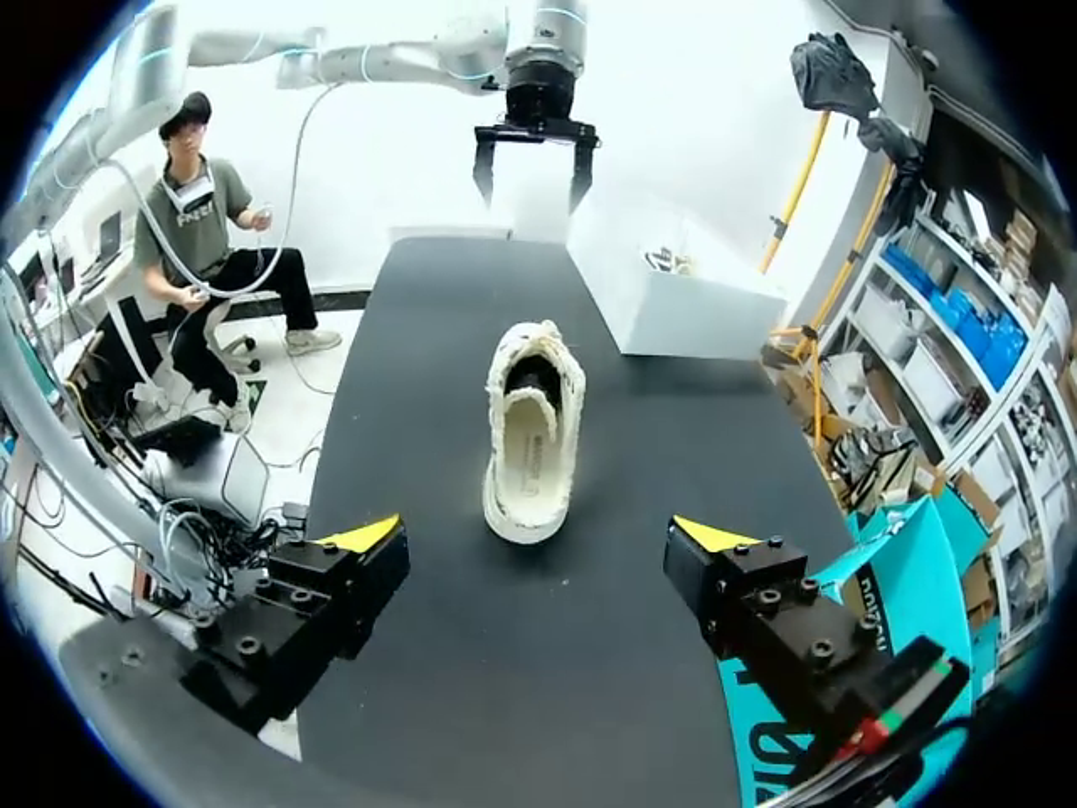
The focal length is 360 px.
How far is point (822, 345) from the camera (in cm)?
181.3
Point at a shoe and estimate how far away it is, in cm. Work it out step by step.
Pixel: (535, 430)
Opposite edges: (490, 431), (579, 434)
Size in pixels = sqrt((579 - 490)^2 + (434 - 431)^2) = 89 px
Real size: about 7.5 cm
Distance from the camera = focal length * real size / size in pixels = 360 * 7.5 / 89 = 30.3 cm
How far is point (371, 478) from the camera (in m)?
0.32
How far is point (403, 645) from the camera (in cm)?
21.8
